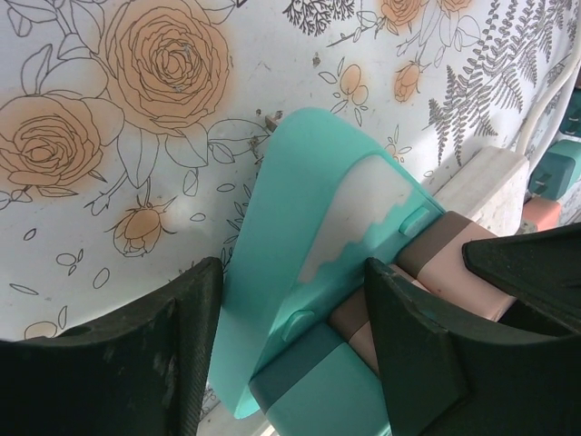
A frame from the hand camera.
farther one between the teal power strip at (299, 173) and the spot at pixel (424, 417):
the teal power strip at (299, 173)
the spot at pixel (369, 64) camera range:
16 centimeters
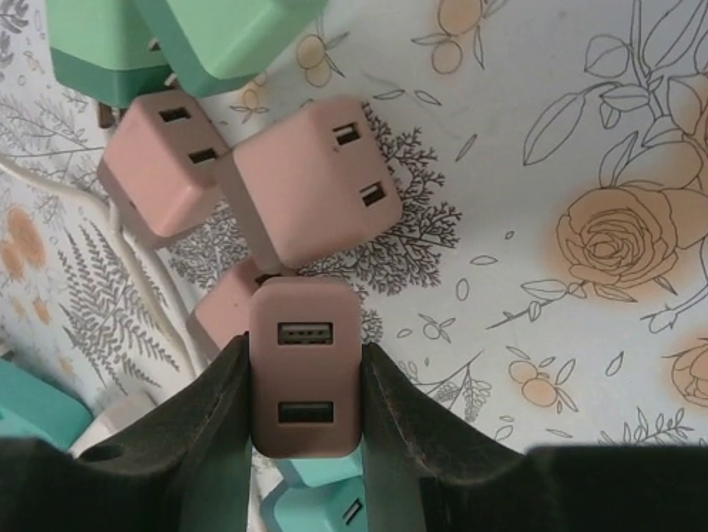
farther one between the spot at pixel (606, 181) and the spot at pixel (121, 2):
the spot at pixel (121, 2)
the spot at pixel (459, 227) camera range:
16 centimeters
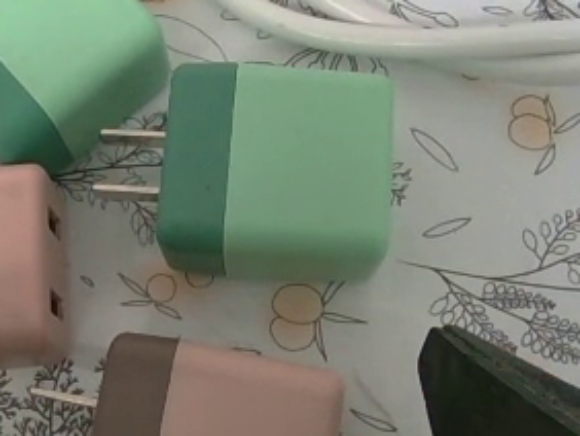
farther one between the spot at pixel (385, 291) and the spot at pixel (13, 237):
the spot at pixel (385, 291)
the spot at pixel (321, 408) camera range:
15 centimeters
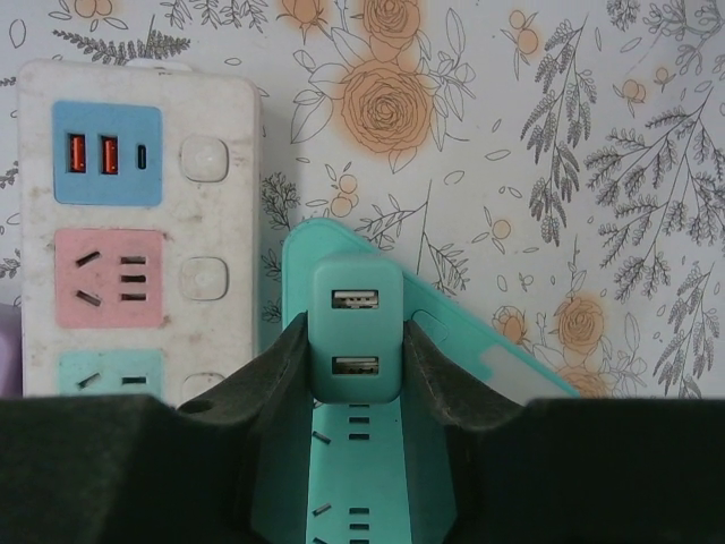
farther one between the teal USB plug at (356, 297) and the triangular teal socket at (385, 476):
the triangular teal socket
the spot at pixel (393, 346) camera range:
12 centimeters
